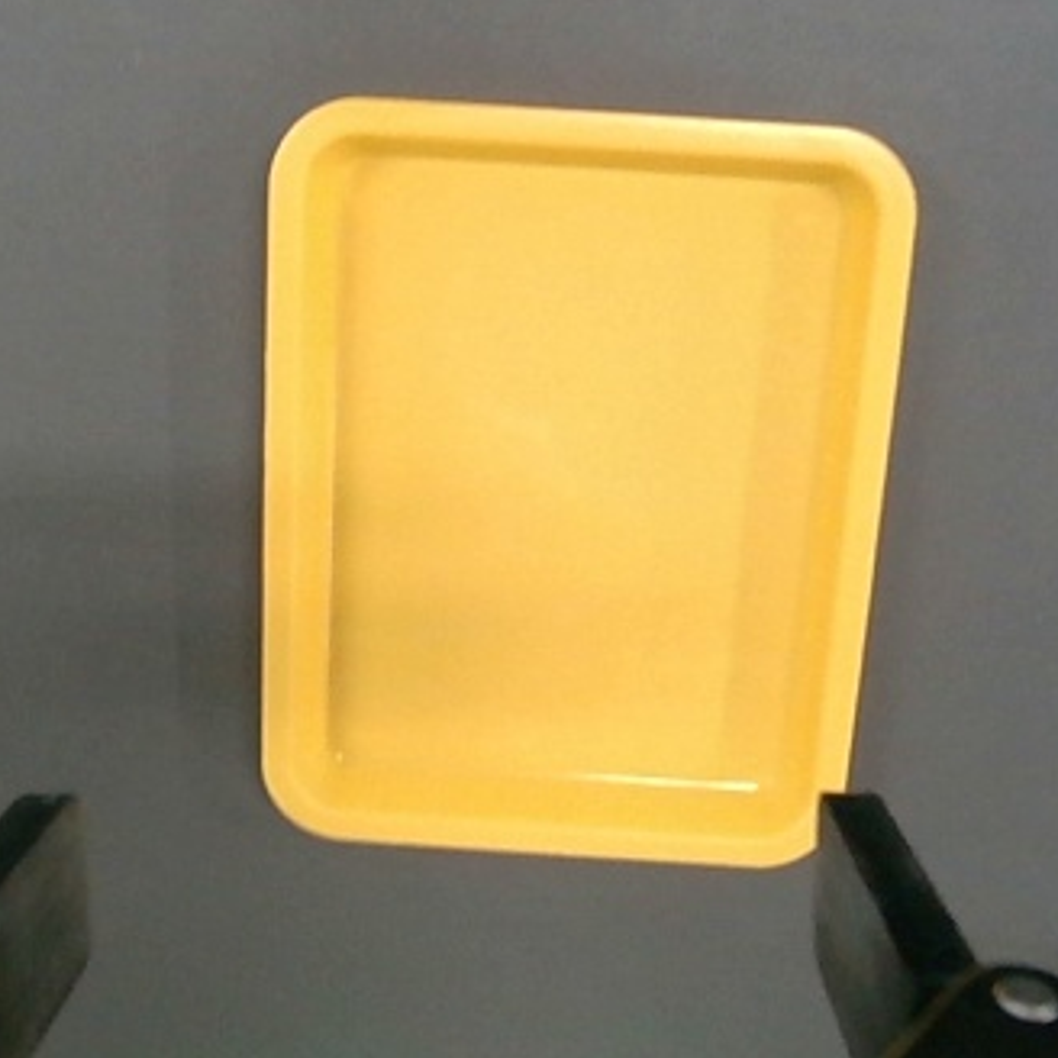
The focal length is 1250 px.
breadth of the yellow tray located at (582, 359) (inches) = 10.4
